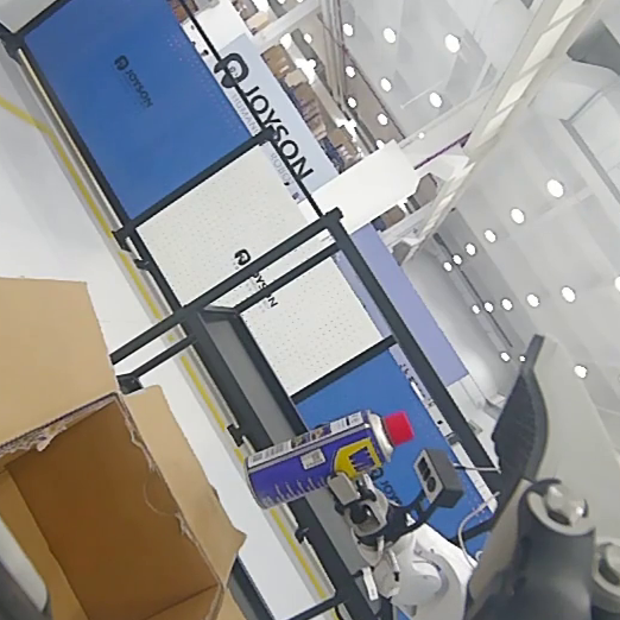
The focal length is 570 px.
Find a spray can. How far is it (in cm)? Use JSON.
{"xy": [352, 445], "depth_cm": 62.0}
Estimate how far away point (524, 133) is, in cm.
598.0
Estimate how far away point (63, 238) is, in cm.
271.4
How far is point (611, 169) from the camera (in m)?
5.313
